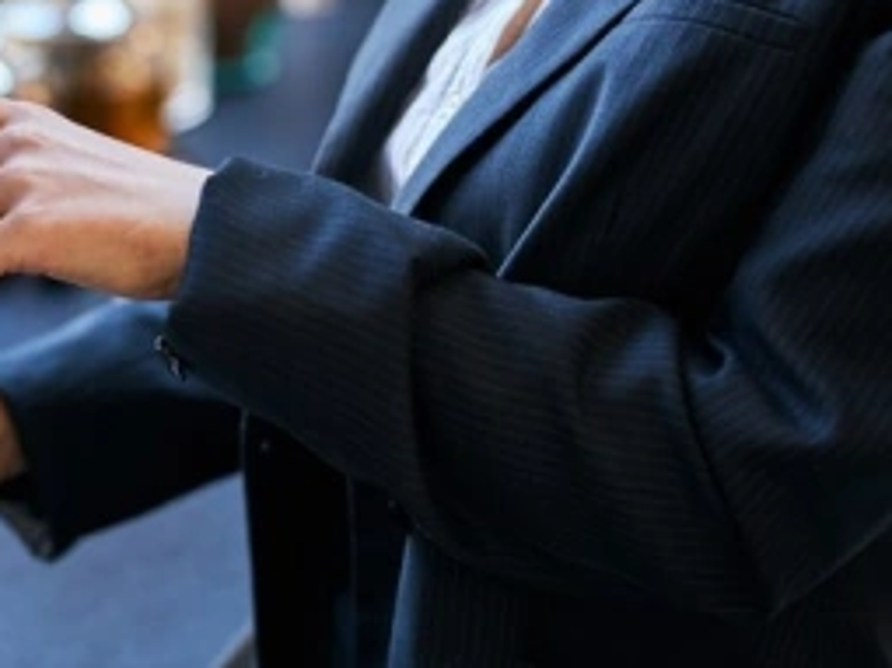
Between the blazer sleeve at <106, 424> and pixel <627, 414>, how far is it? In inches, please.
15.4 inches
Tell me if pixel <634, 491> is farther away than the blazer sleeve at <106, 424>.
No
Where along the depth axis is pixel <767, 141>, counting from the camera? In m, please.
1.550 metres
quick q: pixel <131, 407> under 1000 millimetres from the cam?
No
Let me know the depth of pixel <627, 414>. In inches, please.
60.5 inches
